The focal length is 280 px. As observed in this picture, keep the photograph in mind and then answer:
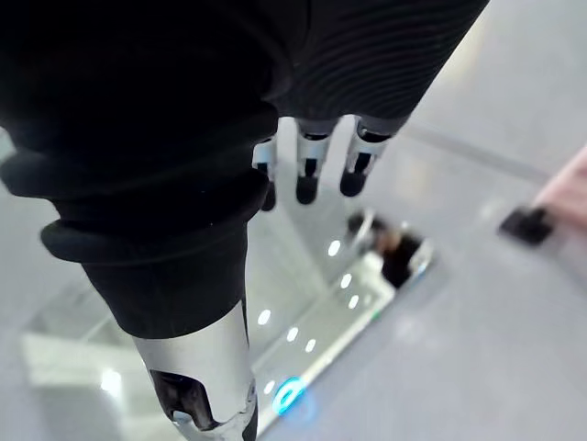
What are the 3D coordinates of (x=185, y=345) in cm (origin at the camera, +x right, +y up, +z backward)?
(-2.7, -3.1, -7.6)

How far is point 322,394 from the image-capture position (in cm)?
44.3

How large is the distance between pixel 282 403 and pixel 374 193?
0.442 m

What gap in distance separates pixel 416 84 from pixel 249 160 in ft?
0.162

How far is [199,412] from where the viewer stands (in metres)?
0.098

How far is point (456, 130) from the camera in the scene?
0.628m

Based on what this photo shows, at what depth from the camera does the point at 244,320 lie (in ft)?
0.317

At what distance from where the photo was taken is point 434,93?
2.319 ft

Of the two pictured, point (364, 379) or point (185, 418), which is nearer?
point (185, 418)

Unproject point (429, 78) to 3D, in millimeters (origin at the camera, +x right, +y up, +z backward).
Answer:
(42, 44, -81)

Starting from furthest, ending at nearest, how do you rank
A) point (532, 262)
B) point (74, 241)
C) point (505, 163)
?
1. point (505, 163)
2. point (532, 262)
3. point (74, 241)

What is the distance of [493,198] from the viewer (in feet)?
1.735

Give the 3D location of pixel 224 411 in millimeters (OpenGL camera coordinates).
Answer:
(-23, -66, -103)

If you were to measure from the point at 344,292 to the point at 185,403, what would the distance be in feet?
1.445

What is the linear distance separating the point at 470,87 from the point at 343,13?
80.7cm

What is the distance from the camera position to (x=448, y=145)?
618 millimetres

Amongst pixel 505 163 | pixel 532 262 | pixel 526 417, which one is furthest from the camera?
pixel 505 163

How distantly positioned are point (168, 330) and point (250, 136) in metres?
0.054

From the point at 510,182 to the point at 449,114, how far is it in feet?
0.725

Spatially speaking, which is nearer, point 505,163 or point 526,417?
point 526,417

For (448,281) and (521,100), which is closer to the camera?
(448,281)

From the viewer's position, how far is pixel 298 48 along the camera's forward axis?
0.048 m

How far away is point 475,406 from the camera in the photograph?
37.7 cm
